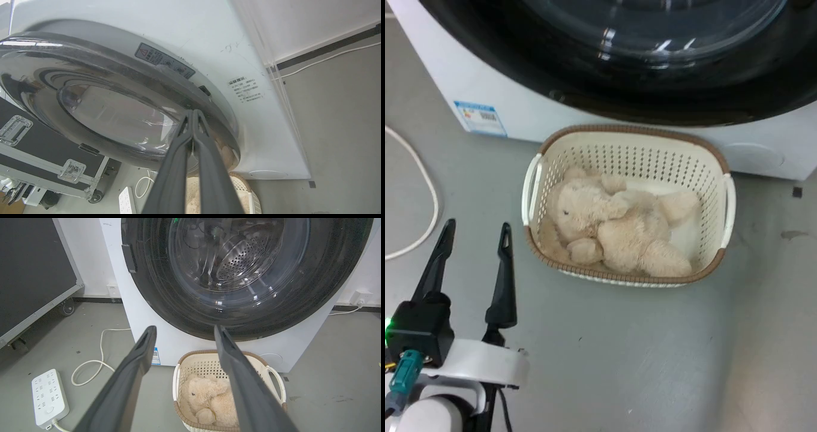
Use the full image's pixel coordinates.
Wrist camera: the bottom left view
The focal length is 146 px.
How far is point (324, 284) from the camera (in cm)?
30.8
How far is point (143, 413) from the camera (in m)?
0.489
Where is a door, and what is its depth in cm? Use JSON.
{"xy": [166, 307], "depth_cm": 38.8}
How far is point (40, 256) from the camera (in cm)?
71.7
